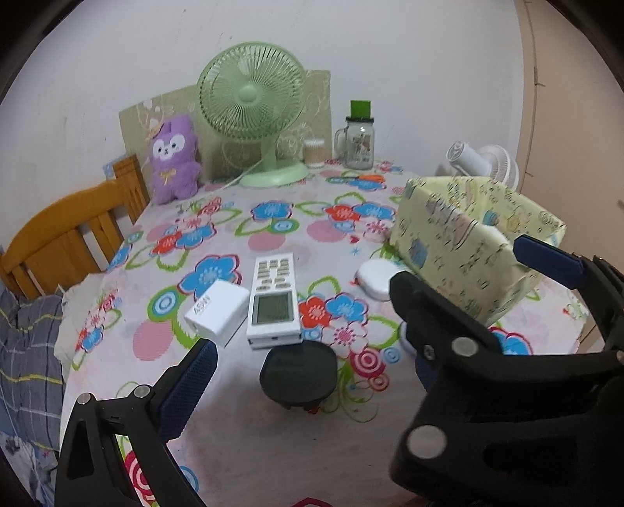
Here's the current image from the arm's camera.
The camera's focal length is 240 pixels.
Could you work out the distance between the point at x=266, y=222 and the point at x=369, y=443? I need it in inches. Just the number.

13.0

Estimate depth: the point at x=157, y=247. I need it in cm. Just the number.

34.1

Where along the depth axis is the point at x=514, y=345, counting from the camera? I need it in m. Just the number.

0.175

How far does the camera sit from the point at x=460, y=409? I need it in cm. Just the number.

4.1

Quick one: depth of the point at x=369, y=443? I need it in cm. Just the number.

13.4

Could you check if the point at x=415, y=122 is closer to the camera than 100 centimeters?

yes

